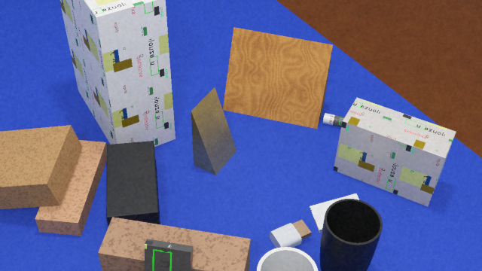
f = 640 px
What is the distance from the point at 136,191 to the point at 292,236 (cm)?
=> 18.2 cm
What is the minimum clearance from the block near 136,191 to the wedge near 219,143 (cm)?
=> 4.7 cm
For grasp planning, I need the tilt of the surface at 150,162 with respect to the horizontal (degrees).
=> 1°
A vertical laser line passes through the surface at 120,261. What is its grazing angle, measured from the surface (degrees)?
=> 0°
